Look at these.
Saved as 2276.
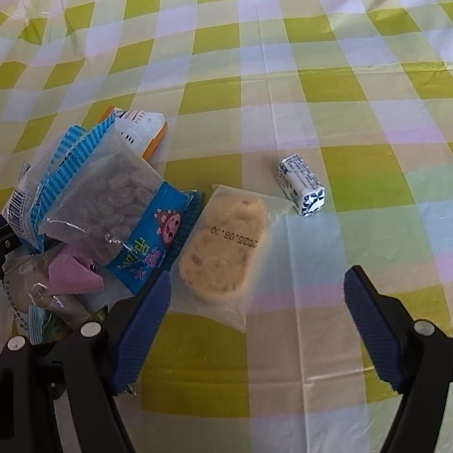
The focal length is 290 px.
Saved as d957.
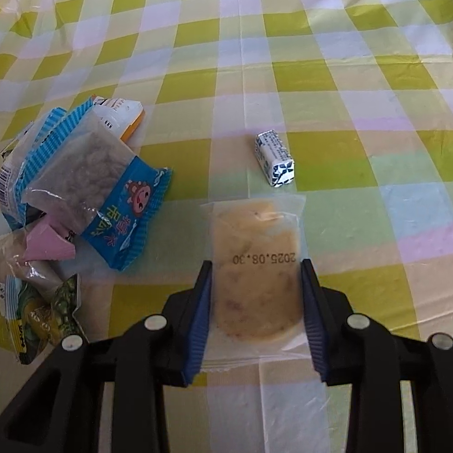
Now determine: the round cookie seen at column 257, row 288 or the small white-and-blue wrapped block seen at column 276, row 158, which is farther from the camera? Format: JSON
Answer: {"estimate": "small white-and-blue wrapped block"}
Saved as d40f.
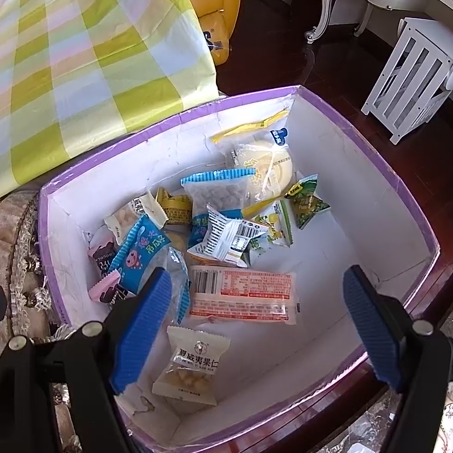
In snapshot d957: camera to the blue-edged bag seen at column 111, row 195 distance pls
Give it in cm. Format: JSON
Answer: {"estimate_cm": 14.0}
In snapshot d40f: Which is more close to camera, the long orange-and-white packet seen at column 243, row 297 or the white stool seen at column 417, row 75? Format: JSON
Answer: {"estimate": "long orange-and-white packet"}
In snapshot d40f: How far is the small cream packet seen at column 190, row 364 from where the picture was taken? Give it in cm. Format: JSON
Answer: {"estimate_cm": 24.0}
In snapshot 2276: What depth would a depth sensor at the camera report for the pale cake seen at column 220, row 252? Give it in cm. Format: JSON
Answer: {"estimate_cm": 14.1}
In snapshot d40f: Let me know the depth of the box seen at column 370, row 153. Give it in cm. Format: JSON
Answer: {"estimate_cm": 28.2}
